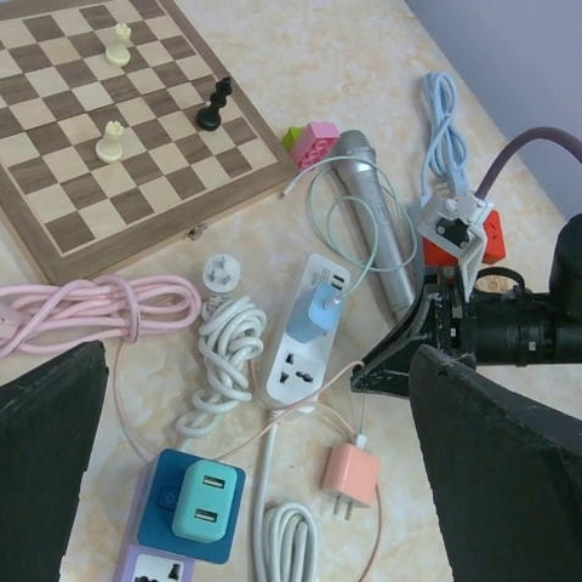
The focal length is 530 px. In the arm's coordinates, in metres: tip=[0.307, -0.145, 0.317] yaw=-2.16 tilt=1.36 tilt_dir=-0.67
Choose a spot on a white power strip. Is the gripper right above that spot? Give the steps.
White power strip: at (295, 364)
Spot straight below the gripper: (114, 486)
Gap right in the image ≈ 0.142 m
Gap up in the image ≈ 0.107 m
Image right, in the arm's axes = (cos(yaw), sin(yaw)) = (cos(-2.16), sin(-2.16)) = (-0.556, -0.831)
Image up, in the arm's axes = (-sin(yaw), cos(yaw)) = (0.831, -0.556)
Move = gap right × image right + gap up × image up = 0.142 × (-0.556, -0.831) + 0.107 × (0.831, -0.556) = (0.010, -0.177) m
Target = tip + move = (0.307, -0.145) + (0.010, -0.177) = (0.317, -0.322) m
Distance to move = √(0.010² + (-0.177)²) = 0.177 m
Lined up (within 0.02 m)? 0.177 ≥ 0.02, so no
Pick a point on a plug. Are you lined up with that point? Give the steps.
Plug: at (348, 479)
Spot straight below the gripper: (114, 486)
Gap right in the image ≈ 0.191 m
Gap up in the image ≈ 0.012 m
Image right, in the arm's axes = (cos(yaw), sin(yaw)) = (cos(-2.16), sin(-2.16)) = (-0.556, -0.831)
Image up, in the arm's axes = (-sin(yaw), cos(yaw)) = (0.831, -0.556)
Move = gap right × image right + gap up × image up = 0.191 × (-0.556, -0.831) + 0.012 × (0.831, -0.556) = (-0.096, -0.165) m
Target = tip + move = (0.307, -0.145) + (-0.096, -0.165) = (0.211, -0.310) m
Distance to move = √((-0.096)² + (-0.165)²) = 0.191 m
Lined up (within 0.02 m)? 0.191 ≥ 0.02, so no
